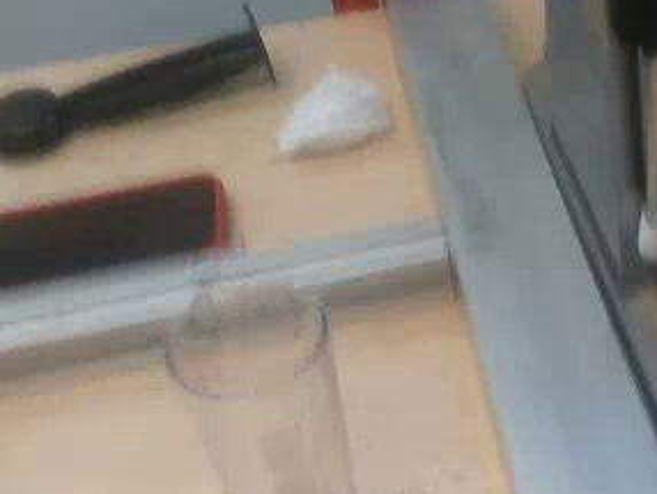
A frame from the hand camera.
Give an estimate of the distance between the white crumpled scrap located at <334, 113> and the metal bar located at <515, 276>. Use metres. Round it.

0.21

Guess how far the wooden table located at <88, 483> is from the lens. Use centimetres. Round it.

58

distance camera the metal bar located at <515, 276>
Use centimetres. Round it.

55

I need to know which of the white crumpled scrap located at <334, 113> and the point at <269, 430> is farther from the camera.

white crumpled scrap located at <334, 113>

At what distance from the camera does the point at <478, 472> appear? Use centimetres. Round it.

54

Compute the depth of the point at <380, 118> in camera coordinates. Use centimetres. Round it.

73

